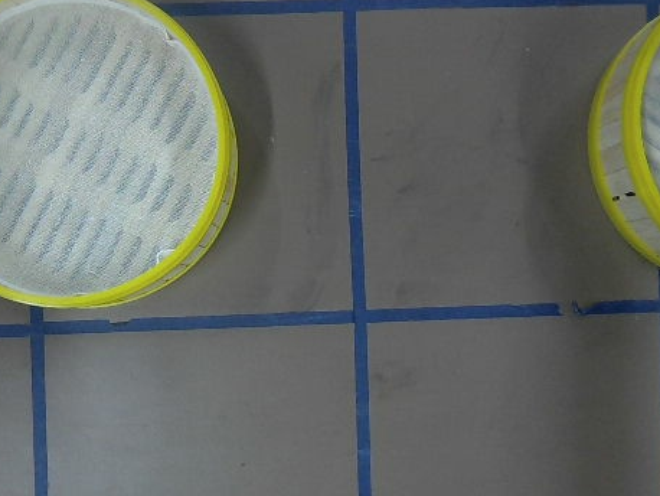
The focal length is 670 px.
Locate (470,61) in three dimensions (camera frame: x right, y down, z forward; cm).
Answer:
(10.8, -14.3, 52.1)

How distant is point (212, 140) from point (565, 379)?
321mm

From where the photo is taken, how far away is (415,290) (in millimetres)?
512

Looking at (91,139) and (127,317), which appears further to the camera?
(127,317)

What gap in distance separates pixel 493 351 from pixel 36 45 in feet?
1.304

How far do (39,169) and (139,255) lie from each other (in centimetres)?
9.0

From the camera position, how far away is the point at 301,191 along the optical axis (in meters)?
0.508

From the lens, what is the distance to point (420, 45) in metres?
0.518

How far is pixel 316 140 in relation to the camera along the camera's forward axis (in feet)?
1.675

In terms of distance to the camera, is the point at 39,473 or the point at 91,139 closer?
the point at 91,139

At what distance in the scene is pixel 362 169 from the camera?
51.2 cm

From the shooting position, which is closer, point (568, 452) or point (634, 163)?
point (634, 163)

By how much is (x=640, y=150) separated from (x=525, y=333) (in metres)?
0.155

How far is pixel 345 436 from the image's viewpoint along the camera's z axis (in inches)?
19.85

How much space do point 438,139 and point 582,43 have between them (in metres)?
0.136

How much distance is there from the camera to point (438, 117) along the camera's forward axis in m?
0.518

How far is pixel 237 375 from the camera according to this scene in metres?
0.501

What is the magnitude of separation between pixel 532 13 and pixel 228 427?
1.295ft

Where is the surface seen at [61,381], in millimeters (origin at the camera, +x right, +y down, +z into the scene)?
(-203, 100, 493)

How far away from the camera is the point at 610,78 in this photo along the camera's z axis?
19.85 inches

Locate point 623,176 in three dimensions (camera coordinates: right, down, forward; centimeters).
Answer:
(20.8, -5.0, 48.1)
